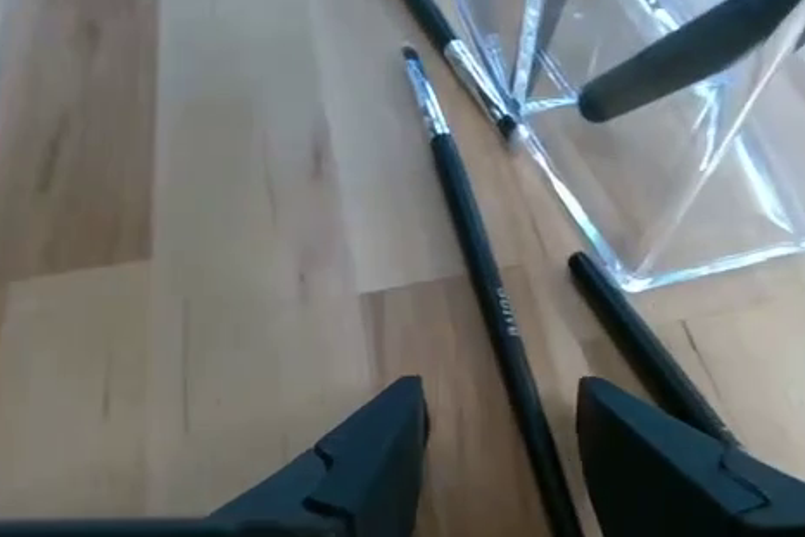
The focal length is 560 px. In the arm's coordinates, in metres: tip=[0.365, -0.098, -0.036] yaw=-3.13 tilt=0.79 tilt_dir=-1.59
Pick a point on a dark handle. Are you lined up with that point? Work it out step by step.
Dark handle: at (496, 308)
Going straight down, the gripper lands at: (508, 398)
Offset right in the picture ≈ -0.002 m
Offset up in the picture ≈ 0.018 m
Picture right, in the arm's axes = (cos(yaw), sin(yaw)) = (cos(-3.13), sin(-3.13)) = (-1.000, -0.012)
Picture up, in the arm's axes = (-sin(yaw), cos(yaw)) = (0.012, -1.000)
Move = offset right · picture right + offset up · picture up = -0.002 · (-1.000, -0.012) + 0.018 · (0.012, -1.000) = (0.002, -0.018) m
New position = tip + move = (0.365, -0.098) + (0.002, -0.018) = (0.367, -0.116) m
Length of the move = √(0.002² + (-0.018)²) = 0.018 m
Lined up (within 0.02 m)? 0.018 < 0.02, so yes
